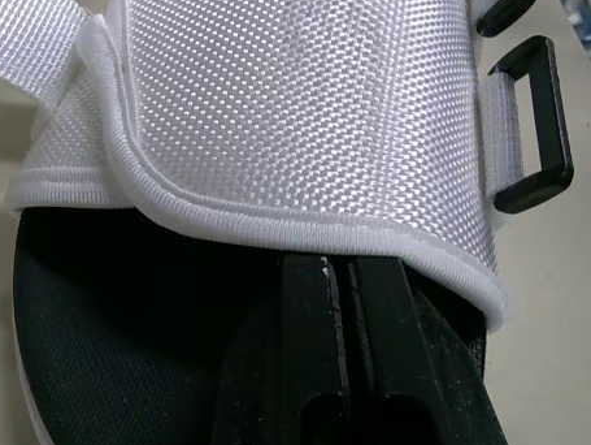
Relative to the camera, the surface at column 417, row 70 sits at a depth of 10 cm.
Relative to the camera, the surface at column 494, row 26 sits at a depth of 12 cm.
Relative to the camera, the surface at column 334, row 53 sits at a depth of 9 cm.
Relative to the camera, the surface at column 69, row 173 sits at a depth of 10 cm.
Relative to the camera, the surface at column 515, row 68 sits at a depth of 11 cm.
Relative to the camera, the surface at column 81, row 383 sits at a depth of 10 cm.
